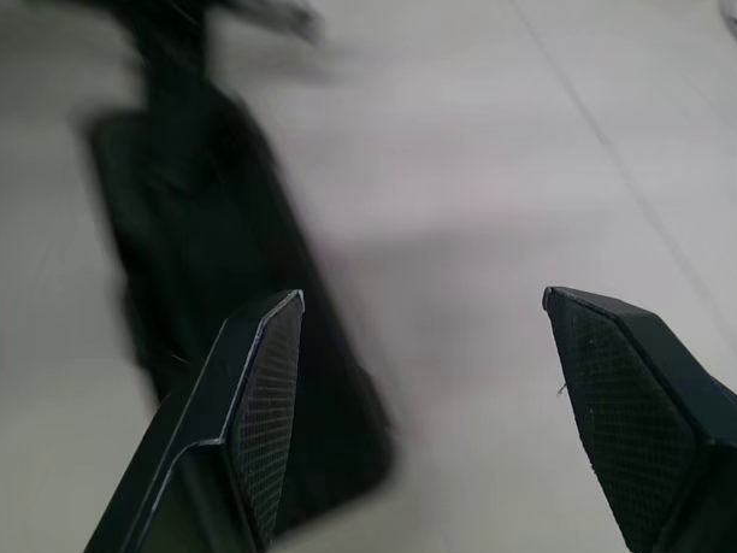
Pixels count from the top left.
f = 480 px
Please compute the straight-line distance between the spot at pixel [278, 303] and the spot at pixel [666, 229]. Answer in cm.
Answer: It's about 31.3 centimetres.
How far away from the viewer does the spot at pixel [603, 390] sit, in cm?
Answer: The spot at pixel [603, 390] sits about 7.8 centimetres away.
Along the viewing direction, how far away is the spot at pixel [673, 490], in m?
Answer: I'd estimate 0.062 metres.
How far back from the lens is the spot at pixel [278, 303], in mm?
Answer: 86 millimetres, roughly.
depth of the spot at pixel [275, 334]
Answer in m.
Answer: That's 0.081 metres.
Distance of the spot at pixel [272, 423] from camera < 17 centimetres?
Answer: yes
